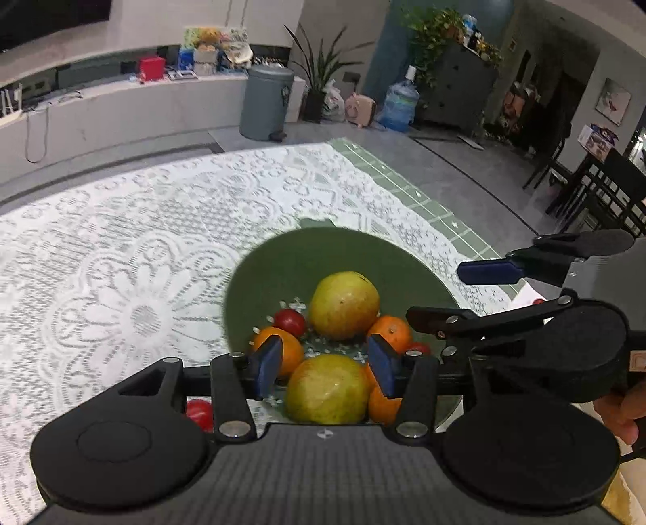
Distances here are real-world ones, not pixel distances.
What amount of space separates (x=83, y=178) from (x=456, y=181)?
2.194 metres

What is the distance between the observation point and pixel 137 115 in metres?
1.178

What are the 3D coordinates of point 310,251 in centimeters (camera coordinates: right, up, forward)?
(-1.3, 1.6, 28.2)

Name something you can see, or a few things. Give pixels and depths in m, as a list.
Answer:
- red fruit (200, 412): 0.188 m
- green bowl (283, 259): 0.267 m

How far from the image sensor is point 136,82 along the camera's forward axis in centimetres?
112.2

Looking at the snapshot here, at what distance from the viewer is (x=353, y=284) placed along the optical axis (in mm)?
269

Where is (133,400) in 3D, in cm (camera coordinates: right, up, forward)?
(-5.0, -3.4, 6.2)

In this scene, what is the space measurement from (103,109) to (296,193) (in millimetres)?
1362

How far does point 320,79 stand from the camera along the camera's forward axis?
68.80 inches

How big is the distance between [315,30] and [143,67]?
3.787 feet

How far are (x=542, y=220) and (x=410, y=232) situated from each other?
222.6 cm

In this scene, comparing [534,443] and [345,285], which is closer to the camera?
[534,443]

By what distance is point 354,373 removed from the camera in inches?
8.19

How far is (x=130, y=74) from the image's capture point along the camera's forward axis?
3.864ft

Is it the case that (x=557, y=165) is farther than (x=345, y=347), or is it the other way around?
(x=557, y=165)

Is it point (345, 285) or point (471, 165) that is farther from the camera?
point (471, 165)

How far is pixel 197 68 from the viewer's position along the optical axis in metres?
1.313

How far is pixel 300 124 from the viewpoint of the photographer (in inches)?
71.96
